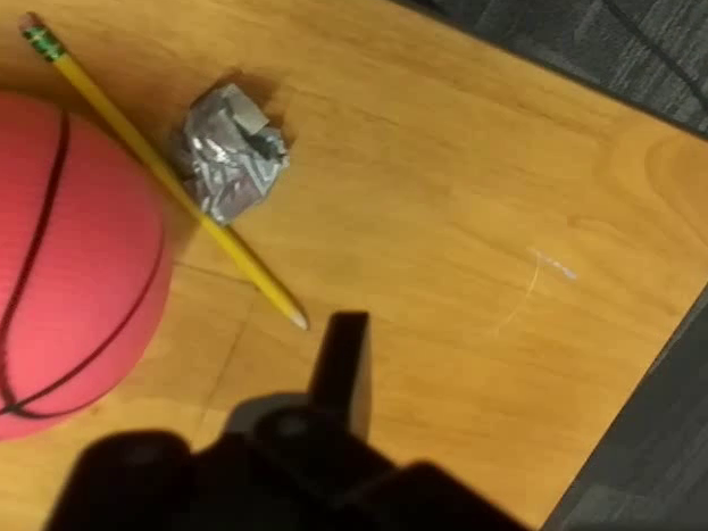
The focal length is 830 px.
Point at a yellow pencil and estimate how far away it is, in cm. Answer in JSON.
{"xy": [39, 35], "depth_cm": 31.0}
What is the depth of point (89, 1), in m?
0.314
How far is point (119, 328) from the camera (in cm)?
27.4
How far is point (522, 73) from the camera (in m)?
0.375
